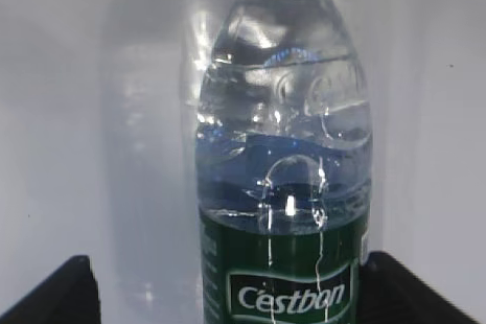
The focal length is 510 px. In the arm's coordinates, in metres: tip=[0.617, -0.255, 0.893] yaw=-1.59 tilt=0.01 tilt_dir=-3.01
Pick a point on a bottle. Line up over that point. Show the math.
Bottle: pixel (281, 243)
Where the gripper would land: (224, 189)
Gap right in the picture ≈ 0.017 m
Gap up in the picture ≈ -0.017 m
Picture right, in the arm's axes = (cos(yaw), sin(yaw)) = (cos(-1.59), sin(-1.59)) = (-0.019, -1.000)
Picture up, in the arm's axes = (-sin(yaw), cos(yaw)) = (1.000, -0.019)
Move = gap right × picture right + gap up × picture up = 0.017 × (-0.019, -1.000) + (-0.017) × (1.000, -0.019) = (-0.017, -0.017) m
Goal = tip + move = (0.617, -0.255) + (-0.017, -0.017) = (0.600, -0.272) m
Length of the move = √((-0.017)² + (-0.017)²) = 0.024 m
Lined up already (within 0.02 m)? 0.024 ≥ 0.02, so no
